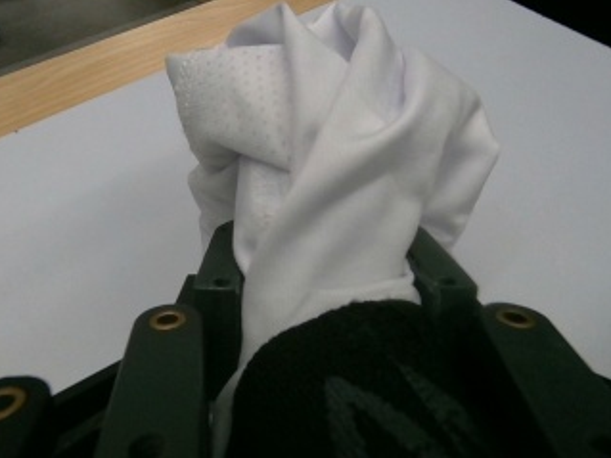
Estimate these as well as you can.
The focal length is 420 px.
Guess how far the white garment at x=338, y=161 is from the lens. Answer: 7.9 cm
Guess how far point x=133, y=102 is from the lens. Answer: 26.3 cm
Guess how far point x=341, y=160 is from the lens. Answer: 7.9 cm
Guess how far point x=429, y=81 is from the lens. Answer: 8.7 cm
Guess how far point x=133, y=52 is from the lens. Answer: 32.9 cm
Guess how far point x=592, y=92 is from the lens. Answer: 31.0 cm
